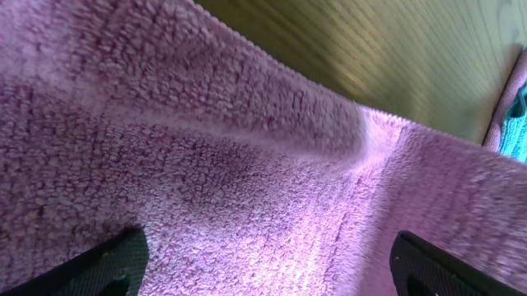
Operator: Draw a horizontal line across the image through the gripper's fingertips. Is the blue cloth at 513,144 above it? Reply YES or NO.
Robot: YES.
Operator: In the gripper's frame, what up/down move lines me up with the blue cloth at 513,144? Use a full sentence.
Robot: The gripper's vertical error to the blue cloth at 513,144, expressed in its own frame, is 77 millimeters down.
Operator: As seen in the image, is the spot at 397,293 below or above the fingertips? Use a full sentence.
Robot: The spot at 397,293 appears below the fingertips in the image.
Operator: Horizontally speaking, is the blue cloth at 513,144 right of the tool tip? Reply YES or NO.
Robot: YES
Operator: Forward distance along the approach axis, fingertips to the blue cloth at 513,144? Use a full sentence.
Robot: Along the tool axis, the blue cloth at 513,144 sits beyond the tool tip by 249 millimeters.
